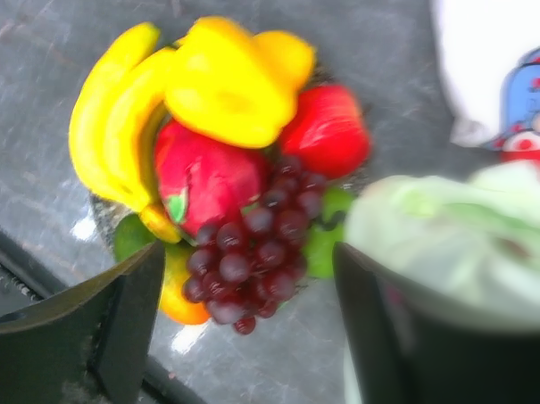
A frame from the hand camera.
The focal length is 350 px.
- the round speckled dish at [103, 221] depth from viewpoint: 35 centimetres.
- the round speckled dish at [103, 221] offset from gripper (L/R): 15 centimetres left.
